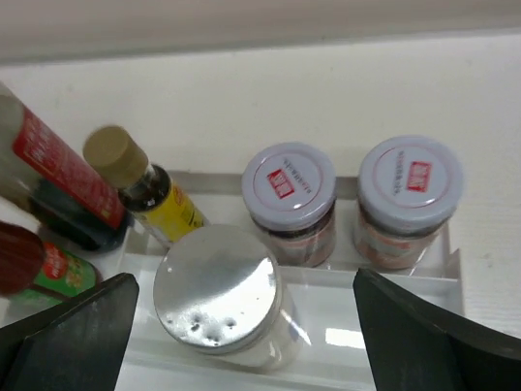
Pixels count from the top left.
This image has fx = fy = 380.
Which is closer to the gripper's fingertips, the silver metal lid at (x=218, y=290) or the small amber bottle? silver metal lid
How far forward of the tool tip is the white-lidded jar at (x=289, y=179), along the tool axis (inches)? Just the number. 4.0
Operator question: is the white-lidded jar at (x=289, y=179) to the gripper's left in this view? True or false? False
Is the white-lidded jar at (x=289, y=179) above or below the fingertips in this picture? Above
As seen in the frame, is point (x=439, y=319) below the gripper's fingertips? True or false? True
